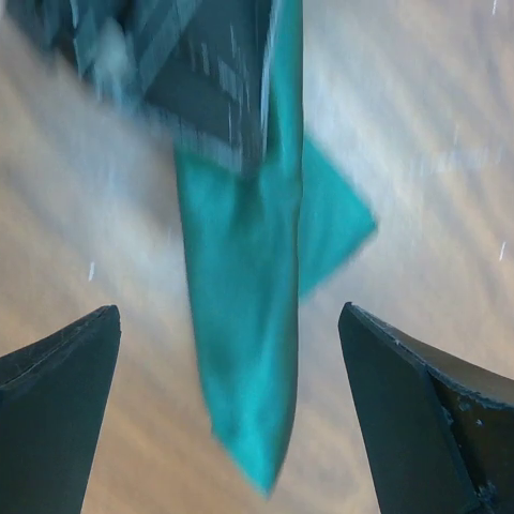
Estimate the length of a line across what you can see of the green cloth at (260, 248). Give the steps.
Real span ≈ 9.3 cm
Edge pixels: (185, 256), (364, 237)
Span in the image = √((364 − 185)² + (256 − 237)²) = 180 px
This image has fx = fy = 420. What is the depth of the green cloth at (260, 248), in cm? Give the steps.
Distance = focal length × real span ÷ span in the image = 420 × 9.3 ÷ 180 = 21.7 cm
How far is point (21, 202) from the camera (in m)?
0.210
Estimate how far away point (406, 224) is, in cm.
21.6
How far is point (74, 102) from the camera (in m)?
0.193
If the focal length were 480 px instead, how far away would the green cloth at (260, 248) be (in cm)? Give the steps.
Distance = focal length × real span ÷ span in the image = 480 × 9.3 ÷ 180 = 24.8 cm
